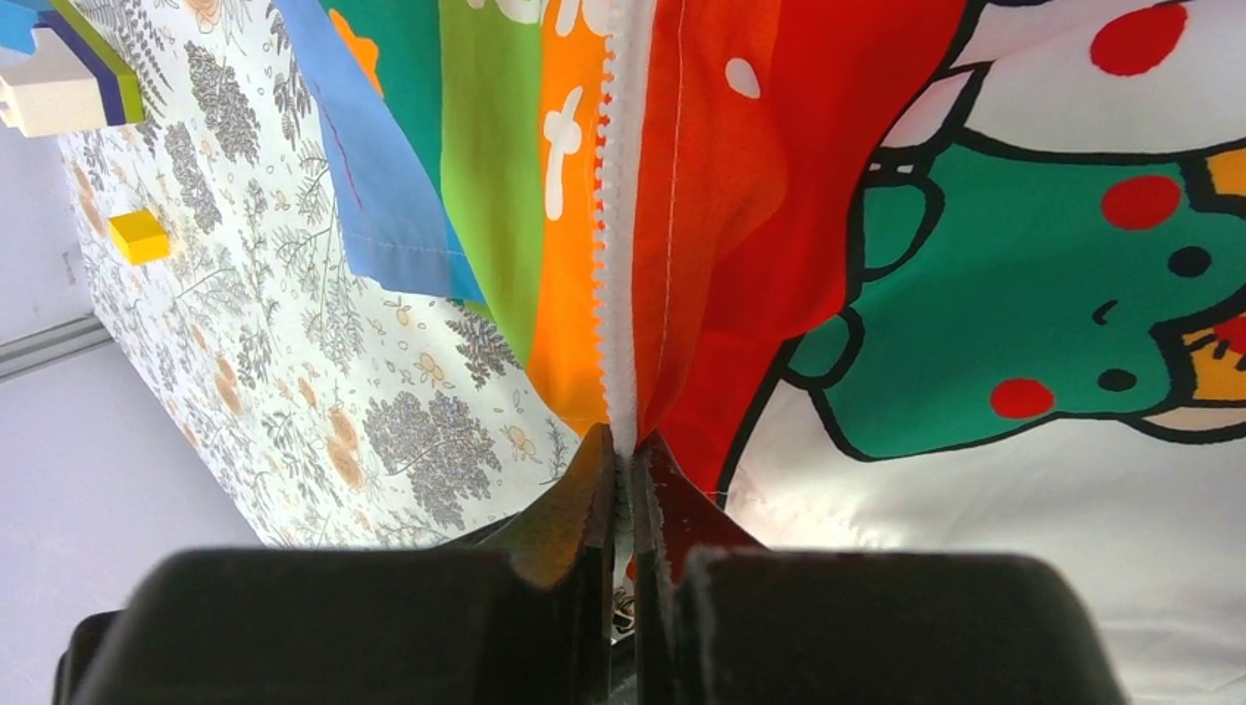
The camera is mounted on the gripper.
> Width of the yellow block located at 140,235 please. In inches, please. Number only.
1.4
> Ranking the white zipper tape and the blue-and-white block located at 59,90 by distance from the camera, which comes out farther?
blue-and-white block
> how far away is the yellow block located at 140,235 from the camera in this shot
In inches, please. Number only.
17.4
